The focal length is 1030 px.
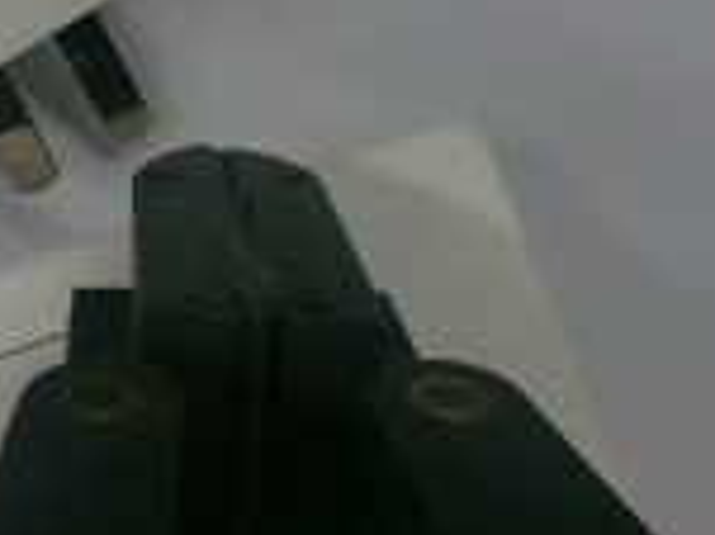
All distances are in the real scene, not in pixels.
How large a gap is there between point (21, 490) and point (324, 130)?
8.9 centimetres

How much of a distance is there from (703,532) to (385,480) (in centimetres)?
8.9

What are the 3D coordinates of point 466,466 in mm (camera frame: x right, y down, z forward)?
(6, 12, 68)

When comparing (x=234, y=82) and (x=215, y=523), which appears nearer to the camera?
(x=215, y=523)

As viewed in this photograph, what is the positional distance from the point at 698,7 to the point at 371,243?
0.07m

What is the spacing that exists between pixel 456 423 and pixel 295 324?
0.50 inches

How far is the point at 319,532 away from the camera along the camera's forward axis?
0.08m

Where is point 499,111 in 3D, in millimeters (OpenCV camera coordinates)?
(19, -22, 147)

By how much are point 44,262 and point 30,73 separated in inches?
1.55

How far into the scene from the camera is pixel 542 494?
6.6 cm

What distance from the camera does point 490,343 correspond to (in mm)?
118

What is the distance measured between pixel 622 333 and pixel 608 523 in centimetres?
8.5

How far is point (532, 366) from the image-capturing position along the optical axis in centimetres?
11.9

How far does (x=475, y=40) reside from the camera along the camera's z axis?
14.7 centimetres

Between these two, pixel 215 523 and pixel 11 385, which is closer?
pixel 215 523

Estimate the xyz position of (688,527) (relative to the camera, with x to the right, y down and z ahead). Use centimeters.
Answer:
(4.0, 3.3, 14.6)

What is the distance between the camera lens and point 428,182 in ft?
0.39

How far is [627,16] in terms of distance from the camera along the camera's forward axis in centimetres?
15.1

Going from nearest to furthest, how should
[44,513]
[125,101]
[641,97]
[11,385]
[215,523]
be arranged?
[44,513]
[215,523]
[11,385]
[125,101]
[641,97]

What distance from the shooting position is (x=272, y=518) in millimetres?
80

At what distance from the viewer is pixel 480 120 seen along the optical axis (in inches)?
5.75

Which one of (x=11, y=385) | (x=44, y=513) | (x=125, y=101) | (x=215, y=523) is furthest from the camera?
(x=125, y=101)
